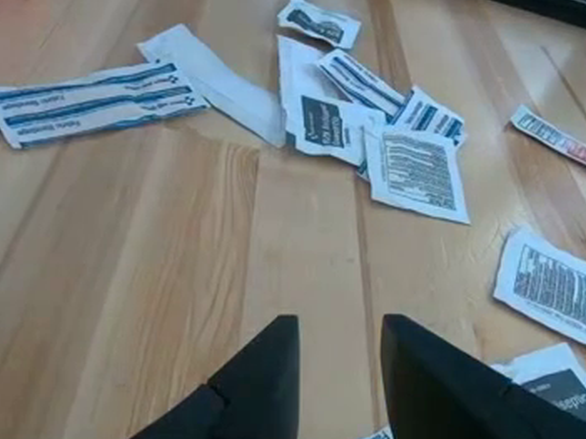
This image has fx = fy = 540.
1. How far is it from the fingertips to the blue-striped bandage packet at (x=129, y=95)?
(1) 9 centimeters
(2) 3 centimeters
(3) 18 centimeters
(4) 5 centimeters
3
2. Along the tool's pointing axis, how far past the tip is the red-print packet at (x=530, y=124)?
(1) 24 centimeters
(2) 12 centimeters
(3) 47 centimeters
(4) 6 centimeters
1
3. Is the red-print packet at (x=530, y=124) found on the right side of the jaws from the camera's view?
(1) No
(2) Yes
2
